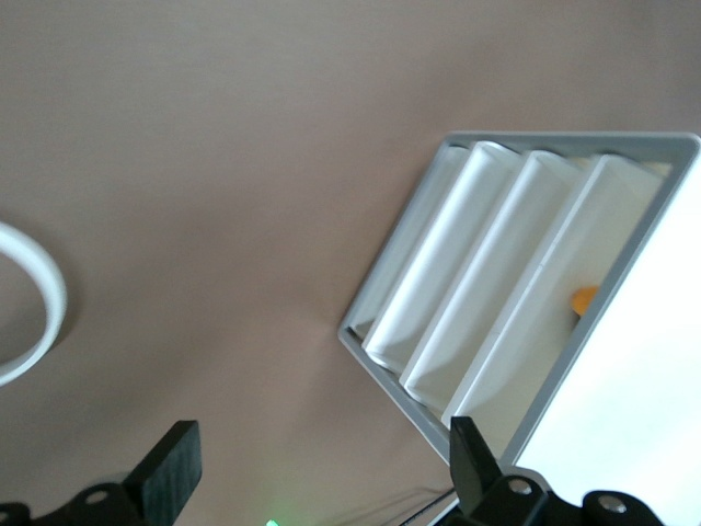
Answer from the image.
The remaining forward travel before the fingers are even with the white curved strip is 21 cm.
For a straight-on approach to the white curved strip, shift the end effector 28 cm left and 6 cm up.
